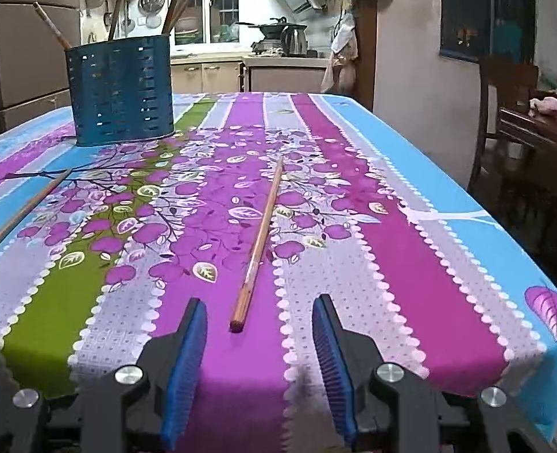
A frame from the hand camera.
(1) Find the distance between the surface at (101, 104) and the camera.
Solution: 405 millimetres
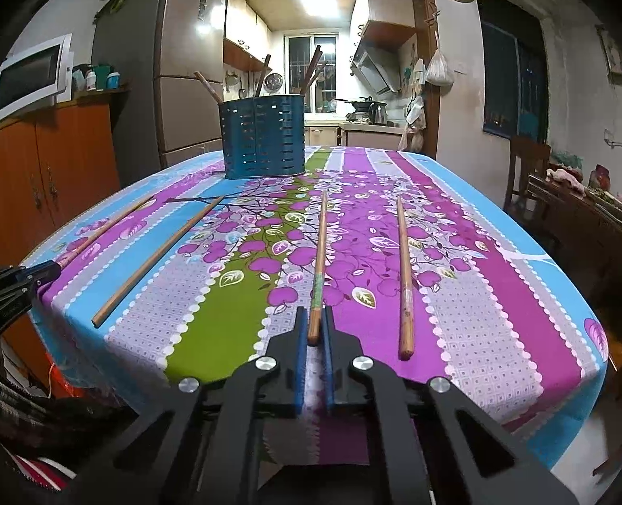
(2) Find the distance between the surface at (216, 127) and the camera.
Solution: 1198 millimetres
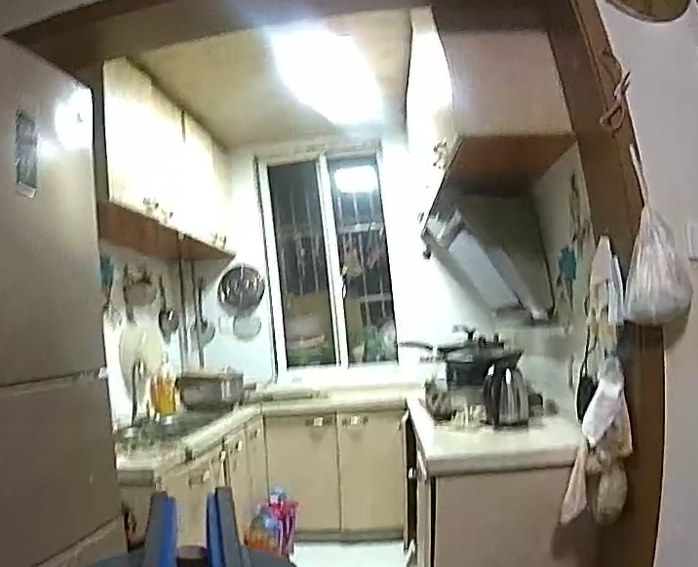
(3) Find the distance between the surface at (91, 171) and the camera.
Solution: 1296 millimetres
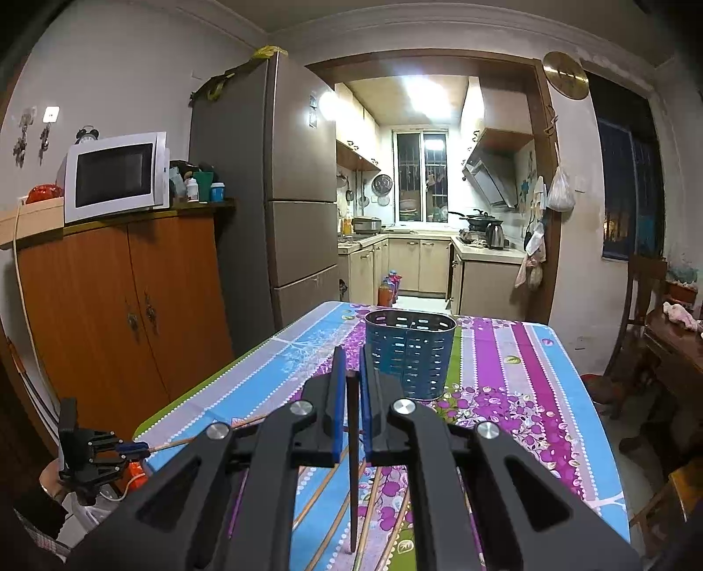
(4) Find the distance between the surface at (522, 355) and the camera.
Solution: 545 millimetres
